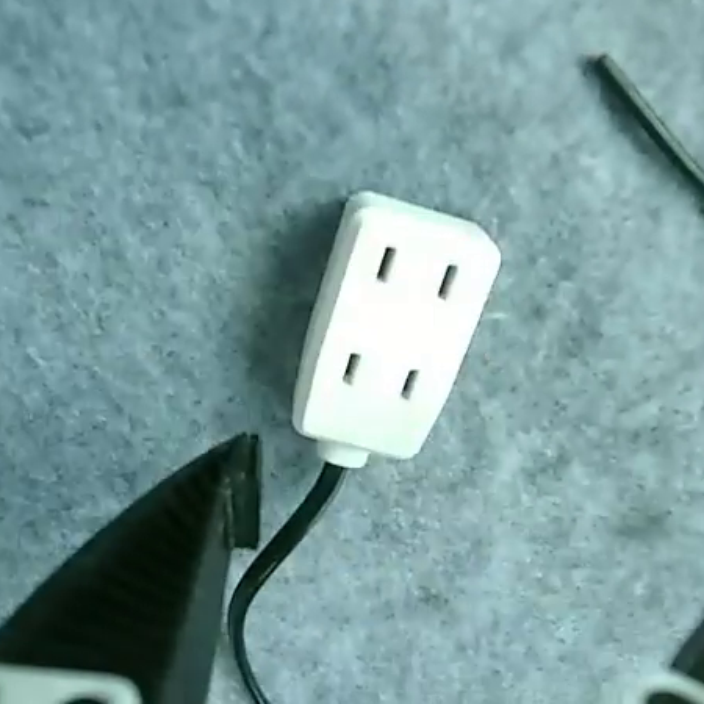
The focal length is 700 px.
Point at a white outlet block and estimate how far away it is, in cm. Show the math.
Location: (398, 326)
Endpoints: (313, 314), (462, 361)
Span in pixels = sqrt((462 - 313)^2 + (361 - 314)^2) = 156 px
Physical span: about 3.1 cm
Depth = focal length * physical span / span in pixels = 700 * 3.1 / 156 = 13.9 cm
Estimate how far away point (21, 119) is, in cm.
13.4
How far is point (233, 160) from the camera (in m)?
0.141
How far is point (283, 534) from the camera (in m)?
0.167
